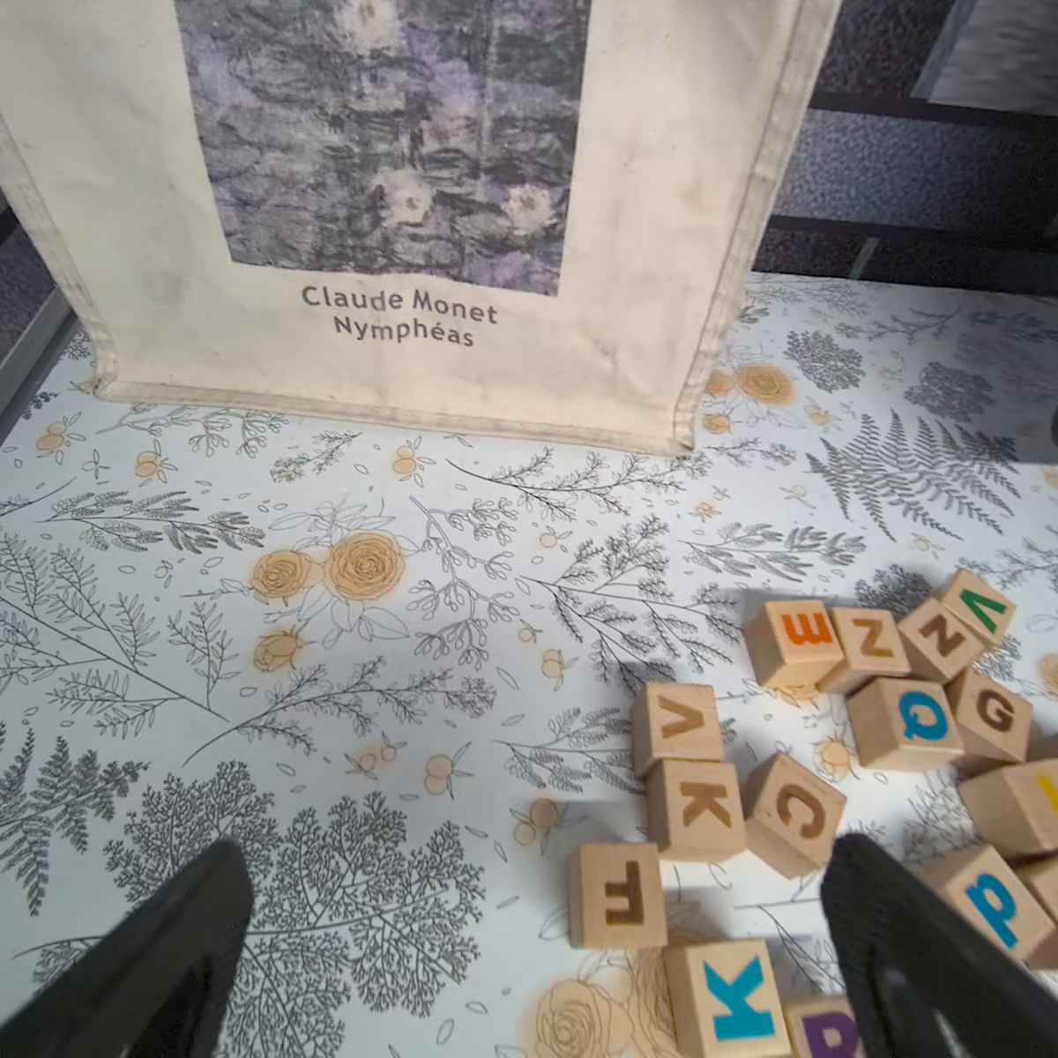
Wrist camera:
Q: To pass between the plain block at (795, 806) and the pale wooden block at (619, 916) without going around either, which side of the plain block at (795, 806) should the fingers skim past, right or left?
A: left
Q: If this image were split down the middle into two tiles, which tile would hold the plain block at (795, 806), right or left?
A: right
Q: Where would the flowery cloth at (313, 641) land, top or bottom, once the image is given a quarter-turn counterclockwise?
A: bottom
